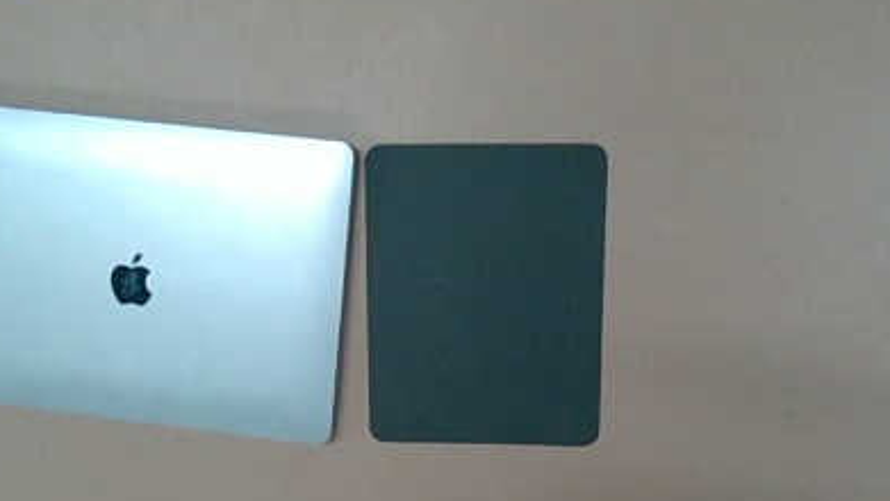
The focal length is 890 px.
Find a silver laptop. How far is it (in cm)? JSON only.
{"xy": [142, 272], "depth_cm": 61.6}
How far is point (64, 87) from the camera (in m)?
0.605
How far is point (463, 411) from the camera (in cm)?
62.8
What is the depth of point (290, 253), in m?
0.605
